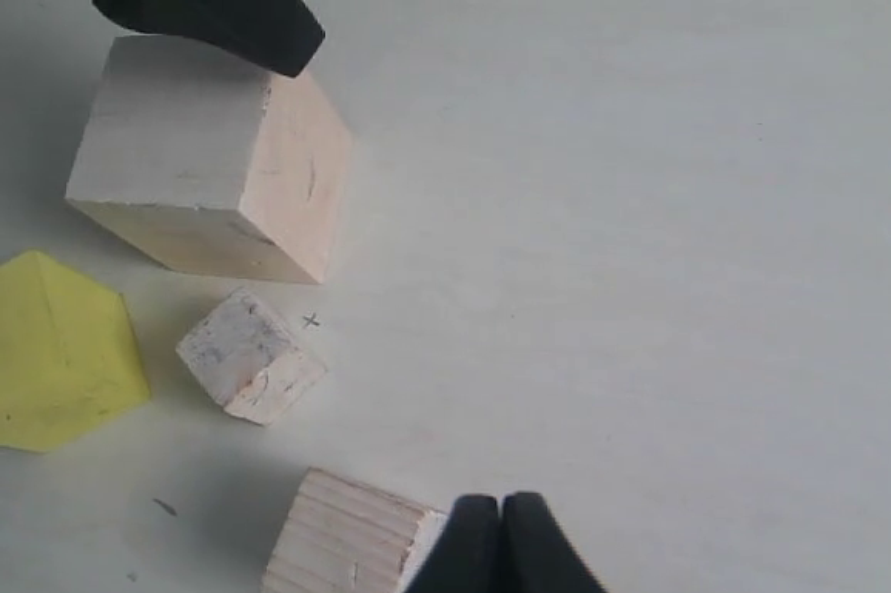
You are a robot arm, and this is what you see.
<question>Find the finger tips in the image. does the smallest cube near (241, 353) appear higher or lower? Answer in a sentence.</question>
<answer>In the image, the smallest cube near (241, 353) appears higher than the finger tips.</answer>
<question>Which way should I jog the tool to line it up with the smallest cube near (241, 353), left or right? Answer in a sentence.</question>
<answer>Aligning the TCP with the smallest cube near (241, 353) requires a shift to the left.</answer>
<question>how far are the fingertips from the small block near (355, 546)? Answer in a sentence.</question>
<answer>The small block near (355, 546) sits 17.0 centimeters from the gripper's fingertips.</answer>
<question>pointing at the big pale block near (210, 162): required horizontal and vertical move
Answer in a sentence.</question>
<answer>In the wrist camera view, aligning the jaws with the big pale block near (210, 162) takes a move of 10.8 centimeters left and 3.4 centimeters up.</answer>
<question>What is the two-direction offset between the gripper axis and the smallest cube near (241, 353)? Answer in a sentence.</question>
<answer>The in-plane displacement from the gripper axis to the smallest cube near (241, 353) amounts to 10.3 centimeters left and 4.3 centimeters down.</answer>
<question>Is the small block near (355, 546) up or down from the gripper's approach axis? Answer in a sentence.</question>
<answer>In gripper coordinates, pointing straight at the small block near (355, 546) requires the gripper to move down.</answer>
